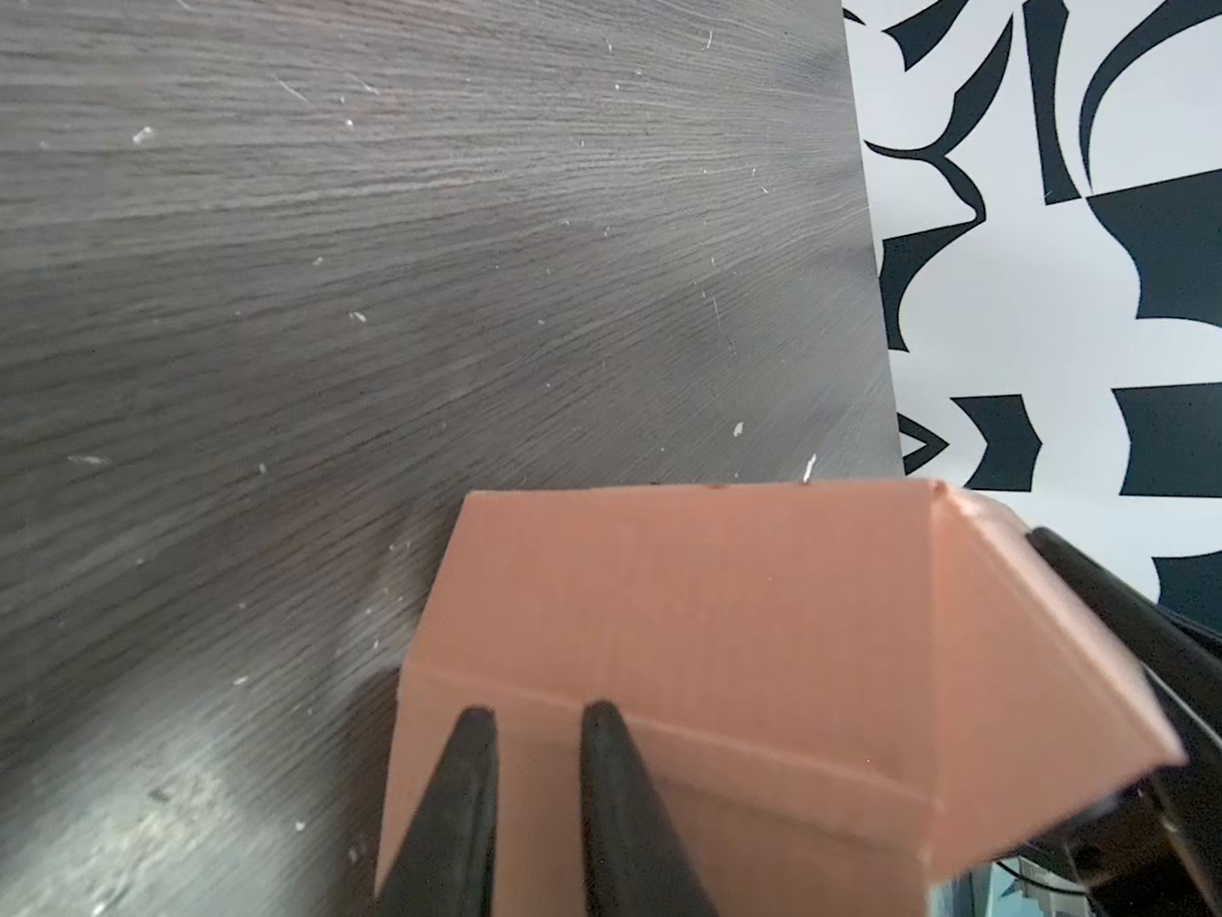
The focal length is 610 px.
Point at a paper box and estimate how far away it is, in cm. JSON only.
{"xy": [881, 702], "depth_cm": 7.9}
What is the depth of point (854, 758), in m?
0.077
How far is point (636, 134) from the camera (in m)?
0.255
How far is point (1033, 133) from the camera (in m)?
0.545
